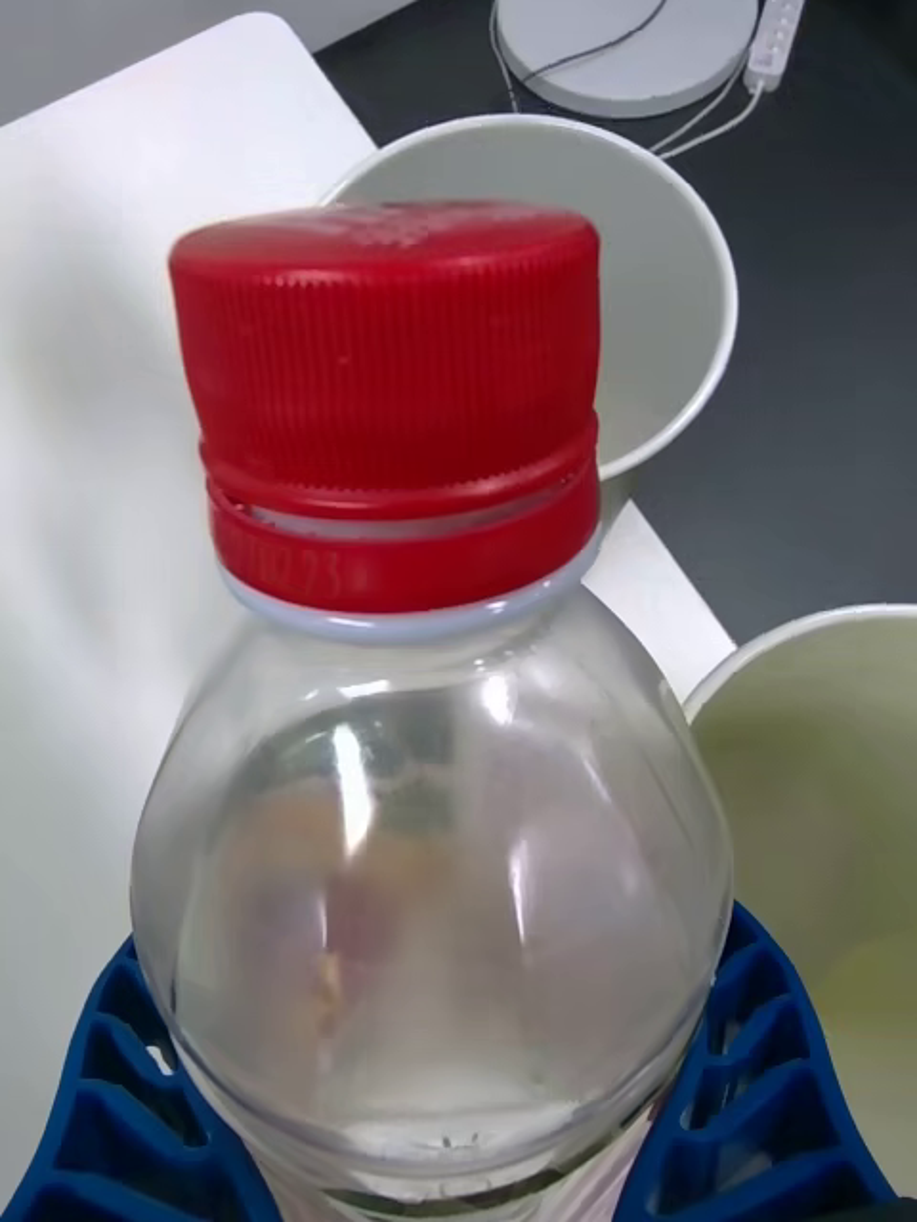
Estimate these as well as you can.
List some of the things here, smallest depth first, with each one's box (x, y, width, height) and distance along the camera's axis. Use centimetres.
- white bucket: [325, 115, 412, 408]; 39.6 cm
- white power strip: [743, 0, 63, 94]; 155.8 cm
- white round base: [497, 0, 261, 118]; 158.6 cm

